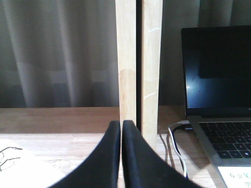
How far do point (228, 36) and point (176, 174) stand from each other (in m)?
0.464

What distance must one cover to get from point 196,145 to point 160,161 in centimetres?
33.9

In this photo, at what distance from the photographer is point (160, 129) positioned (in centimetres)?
43.7

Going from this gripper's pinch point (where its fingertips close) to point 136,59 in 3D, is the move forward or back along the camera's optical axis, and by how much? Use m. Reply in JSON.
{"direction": "forward", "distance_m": 0.068}

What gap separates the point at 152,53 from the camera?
0.188 m

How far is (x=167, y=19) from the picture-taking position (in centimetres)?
50.3

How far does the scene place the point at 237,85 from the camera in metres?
0.463

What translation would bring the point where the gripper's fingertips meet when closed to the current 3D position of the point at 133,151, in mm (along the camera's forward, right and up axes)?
(-37, 5, 2)

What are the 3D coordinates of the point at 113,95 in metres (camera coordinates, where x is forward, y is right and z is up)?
(0.609, -0.024, -0.032)

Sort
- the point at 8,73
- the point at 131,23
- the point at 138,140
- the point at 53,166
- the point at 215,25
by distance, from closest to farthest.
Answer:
1. the point at 138,140
2. the point at 131,23
3. the point at 53,166
4. the point at 215,25
5. the point at 8,73

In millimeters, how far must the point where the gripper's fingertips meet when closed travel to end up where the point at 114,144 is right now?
31

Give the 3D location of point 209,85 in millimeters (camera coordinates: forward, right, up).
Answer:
(463, 210, 0)

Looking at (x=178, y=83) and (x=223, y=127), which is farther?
(x=178, y=83)

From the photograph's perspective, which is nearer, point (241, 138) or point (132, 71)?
point (132, 71)

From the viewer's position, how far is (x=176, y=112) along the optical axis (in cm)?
50.4

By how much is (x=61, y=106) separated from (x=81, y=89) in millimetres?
85

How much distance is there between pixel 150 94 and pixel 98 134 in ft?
0.827

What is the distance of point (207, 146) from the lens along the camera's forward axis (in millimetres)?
361

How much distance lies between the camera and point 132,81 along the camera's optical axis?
0.196 metres

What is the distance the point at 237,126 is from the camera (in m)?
0.416

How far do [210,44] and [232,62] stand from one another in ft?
0.212

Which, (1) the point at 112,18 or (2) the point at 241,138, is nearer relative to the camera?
(2) the point at 241,138

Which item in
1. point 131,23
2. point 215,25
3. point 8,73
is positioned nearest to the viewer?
point 131,23

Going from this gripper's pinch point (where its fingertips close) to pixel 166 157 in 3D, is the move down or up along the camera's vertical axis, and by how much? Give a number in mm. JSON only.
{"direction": "down", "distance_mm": 100}

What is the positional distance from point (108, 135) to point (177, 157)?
296mm

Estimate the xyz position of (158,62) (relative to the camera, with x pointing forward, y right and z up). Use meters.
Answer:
(0.193, 0.037, 0.023)

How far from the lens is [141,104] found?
8.39 inches
